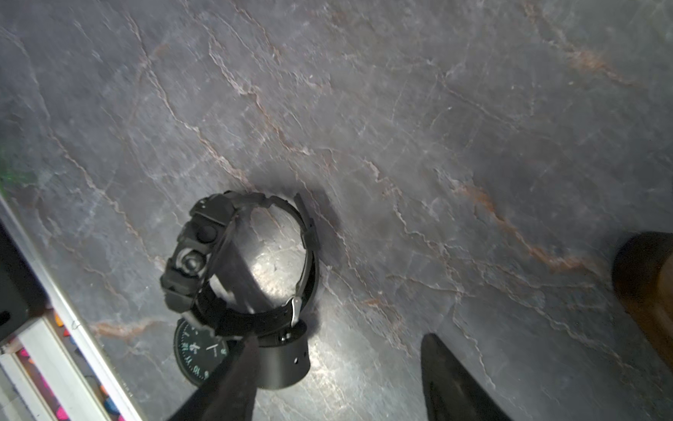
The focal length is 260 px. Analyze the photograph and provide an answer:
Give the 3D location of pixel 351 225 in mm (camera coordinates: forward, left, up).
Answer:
(155, -9, -8)

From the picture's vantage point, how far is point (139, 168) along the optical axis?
0.16m

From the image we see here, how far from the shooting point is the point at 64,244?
0.16 metres

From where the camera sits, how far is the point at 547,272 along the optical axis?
0.499ft

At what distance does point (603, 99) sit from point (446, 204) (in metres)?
0.11

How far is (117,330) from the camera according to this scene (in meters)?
0.16

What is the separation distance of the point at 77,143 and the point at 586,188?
309 millimetres

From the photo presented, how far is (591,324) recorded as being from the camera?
0.15 meters

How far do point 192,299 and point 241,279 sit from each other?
0.04 meters

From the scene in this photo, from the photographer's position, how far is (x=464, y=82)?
0.15 metres

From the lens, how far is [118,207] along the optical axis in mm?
159

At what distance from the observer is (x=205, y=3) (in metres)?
0.15

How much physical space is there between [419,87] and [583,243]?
0.13m

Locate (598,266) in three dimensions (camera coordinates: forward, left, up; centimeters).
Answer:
(15.1, -15.5, -3.1)

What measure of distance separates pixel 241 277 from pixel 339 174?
0.08 m

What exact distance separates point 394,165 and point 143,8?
177 millimetres

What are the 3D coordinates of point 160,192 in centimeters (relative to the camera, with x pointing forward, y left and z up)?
(15.8, 10.9, 1.1)

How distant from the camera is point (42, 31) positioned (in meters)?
0.16
